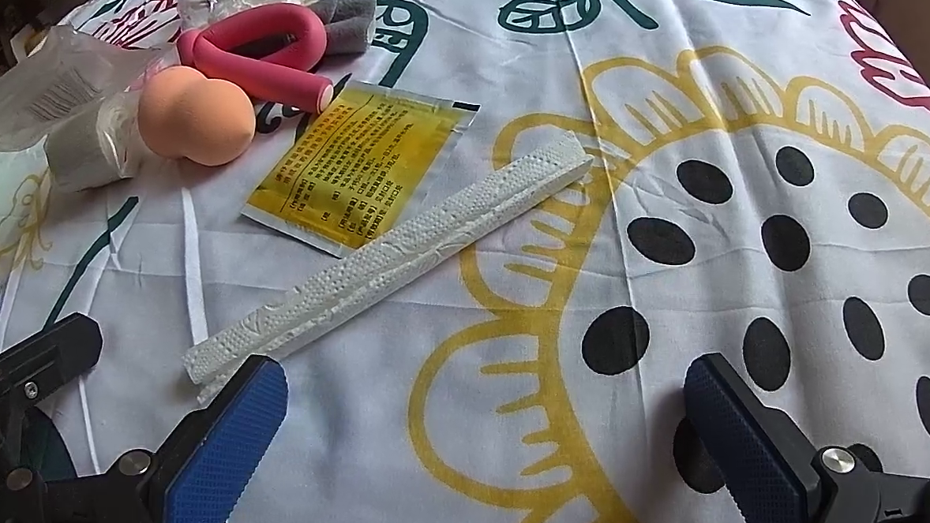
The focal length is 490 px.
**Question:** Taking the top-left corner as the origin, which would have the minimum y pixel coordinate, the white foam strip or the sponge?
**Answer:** the sponge

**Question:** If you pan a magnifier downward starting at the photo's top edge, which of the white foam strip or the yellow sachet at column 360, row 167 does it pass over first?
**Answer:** the yellow sachet

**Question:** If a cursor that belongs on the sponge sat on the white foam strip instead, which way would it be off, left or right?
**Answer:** right

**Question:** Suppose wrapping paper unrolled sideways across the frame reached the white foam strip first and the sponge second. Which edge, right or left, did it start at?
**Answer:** right

